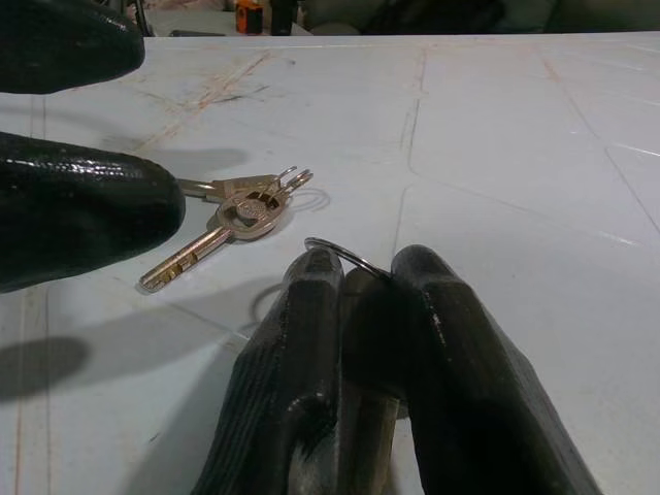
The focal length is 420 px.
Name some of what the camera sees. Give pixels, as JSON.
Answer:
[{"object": "wire ring", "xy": [338, 250]}]

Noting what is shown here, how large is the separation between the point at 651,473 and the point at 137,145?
21.3 cm

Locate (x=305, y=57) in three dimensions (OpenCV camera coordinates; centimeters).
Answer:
(-1.7, -13.3, 30.2)

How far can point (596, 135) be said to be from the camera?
9.99 inches

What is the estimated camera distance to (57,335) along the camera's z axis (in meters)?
0.111

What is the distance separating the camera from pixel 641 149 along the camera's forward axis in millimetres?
244

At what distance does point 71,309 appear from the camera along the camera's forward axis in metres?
0.118

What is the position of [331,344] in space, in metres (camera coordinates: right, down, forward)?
(0.000, 0.016, 0.063)

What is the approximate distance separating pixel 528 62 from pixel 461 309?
36.1 centimetres

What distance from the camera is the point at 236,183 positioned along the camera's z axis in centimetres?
16.6

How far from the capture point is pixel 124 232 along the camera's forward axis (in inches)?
2.90

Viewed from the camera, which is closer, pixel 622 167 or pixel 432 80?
pixel 622 167

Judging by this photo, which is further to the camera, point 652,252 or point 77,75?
point 652,252

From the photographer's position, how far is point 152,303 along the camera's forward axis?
0.122 meters

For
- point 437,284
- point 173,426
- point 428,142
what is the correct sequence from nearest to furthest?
point 437,284 < point 173,426 < point 428,142

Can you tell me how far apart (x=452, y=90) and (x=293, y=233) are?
0.192 meters

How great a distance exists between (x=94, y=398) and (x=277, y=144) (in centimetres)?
13.7

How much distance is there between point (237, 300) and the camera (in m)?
0.127
